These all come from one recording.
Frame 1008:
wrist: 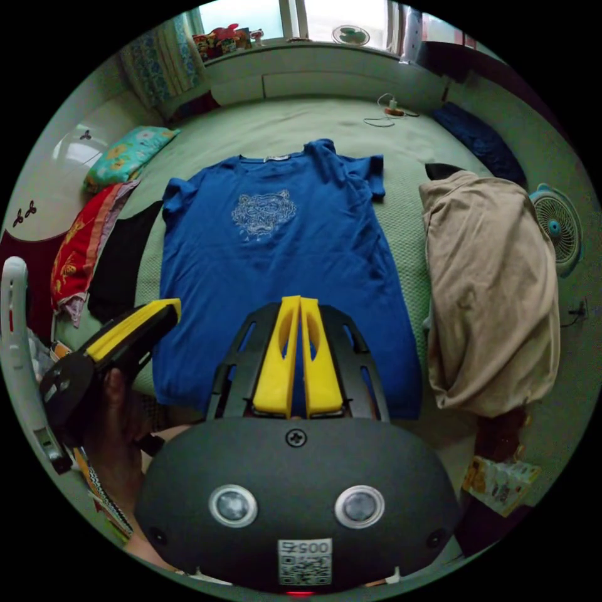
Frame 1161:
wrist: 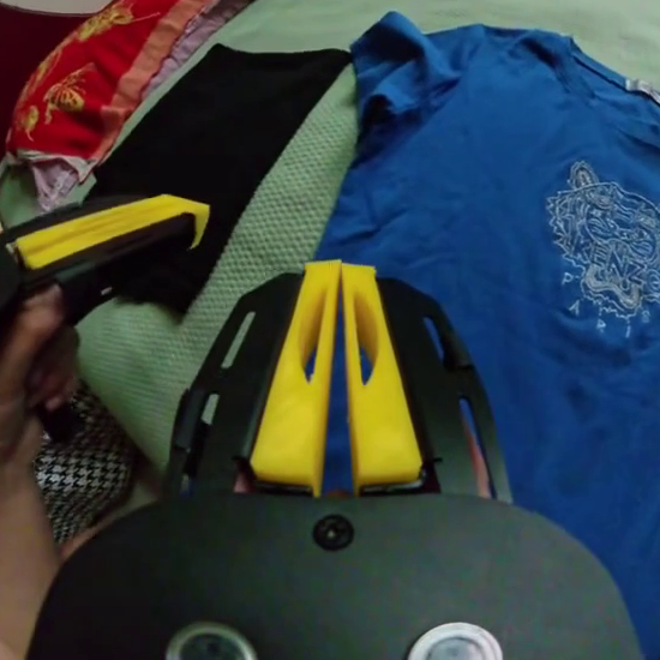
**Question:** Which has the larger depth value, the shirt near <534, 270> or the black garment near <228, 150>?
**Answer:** From the camera's viewpoint, the farther of the shirt near <534, 270> and the black garment near <228, 150> is the black garment.

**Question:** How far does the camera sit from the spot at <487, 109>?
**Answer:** From the viewpoint of this photo, the spot at <487, 109> is 0.253 m away.

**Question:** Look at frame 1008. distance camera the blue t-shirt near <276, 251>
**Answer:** From where the picture was taken, the blue t-shirt near <276, 251> is about 0.311 m away.

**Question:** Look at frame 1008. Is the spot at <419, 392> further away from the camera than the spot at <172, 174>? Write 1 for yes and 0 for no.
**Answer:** 0

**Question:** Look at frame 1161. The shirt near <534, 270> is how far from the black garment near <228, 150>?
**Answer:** The distance separating the black garment near <228, 150> and the shirt near <534, 270> is roughly 0.332 m.

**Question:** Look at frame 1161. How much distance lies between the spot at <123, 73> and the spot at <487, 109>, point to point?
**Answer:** The 3D distance between the spot at <123, 73> and the spot at <487, 109> comes to 0.606 m.

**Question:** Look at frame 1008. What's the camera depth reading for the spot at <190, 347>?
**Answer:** The spot at <190, 347> has a depth from the camera of 0.282 m.

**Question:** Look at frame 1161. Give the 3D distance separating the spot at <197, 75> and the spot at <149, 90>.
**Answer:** Straight-line distance, the spot at <197, 75> to the spot at <149, 90>: 0.158 m.

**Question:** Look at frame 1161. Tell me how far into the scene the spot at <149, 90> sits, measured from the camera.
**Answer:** Relative to the camera, the spot at <149, 90> sits at a depth of 0.446 m.

